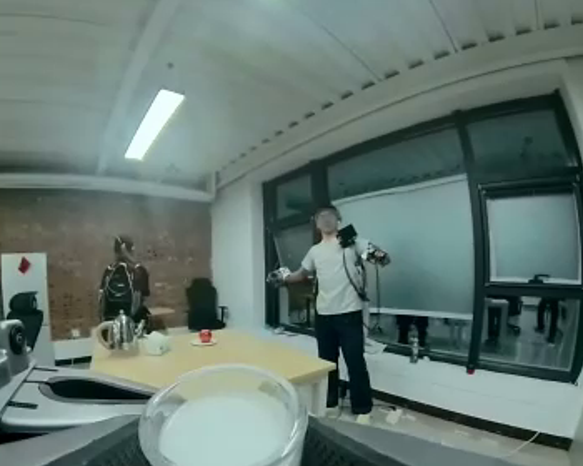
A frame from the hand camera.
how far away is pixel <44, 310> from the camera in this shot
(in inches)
That's 71.5 inches.
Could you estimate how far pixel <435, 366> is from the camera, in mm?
Looks like 1923 millimeters.
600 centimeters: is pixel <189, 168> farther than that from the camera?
No
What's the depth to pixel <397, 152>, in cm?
Estimated at 265.5 centimeters.
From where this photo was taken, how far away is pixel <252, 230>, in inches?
About 140.2 inches.
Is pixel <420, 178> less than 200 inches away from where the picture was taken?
Yes
